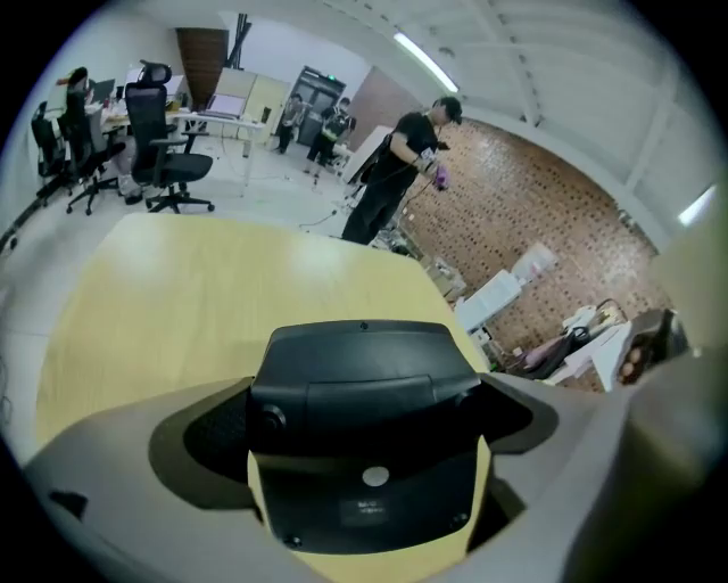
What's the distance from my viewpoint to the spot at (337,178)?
The depth is 3.72 meters.
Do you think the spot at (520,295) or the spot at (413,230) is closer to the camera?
That would be the spot at (520,295).
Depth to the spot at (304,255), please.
The spot at (304,255) sits about 0.25 meters away.
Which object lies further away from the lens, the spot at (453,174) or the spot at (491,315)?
The spot at (453,174) is farther.
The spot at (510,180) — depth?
About 1.62 meters from the camera.
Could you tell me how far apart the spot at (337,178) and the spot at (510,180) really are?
Somewhere around 3.64 meters.
